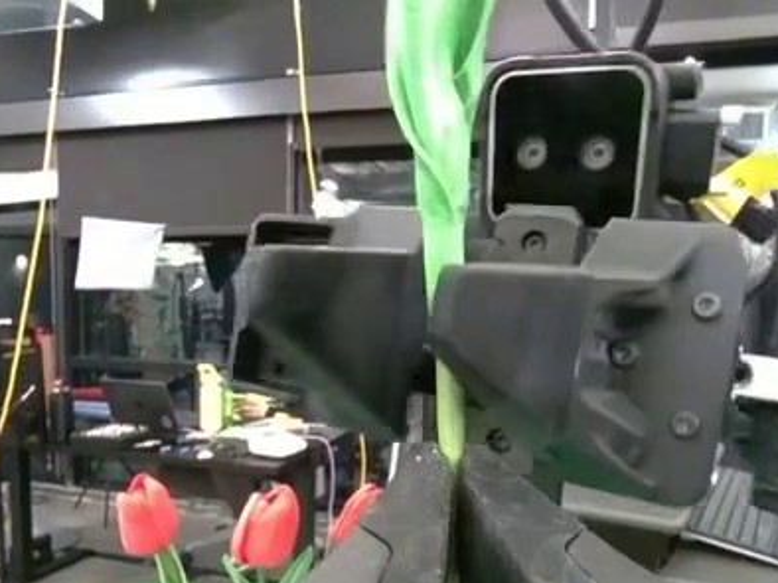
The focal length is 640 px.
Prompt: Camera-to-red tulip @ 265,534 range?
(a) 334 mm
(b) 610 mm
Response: a

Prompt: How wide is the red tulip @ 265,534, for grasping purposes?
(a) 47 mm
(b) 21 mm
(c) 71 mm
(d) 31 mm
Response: d

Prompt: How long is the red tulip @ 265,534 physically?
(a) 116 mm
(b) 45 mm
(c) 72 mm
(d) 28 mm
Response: b

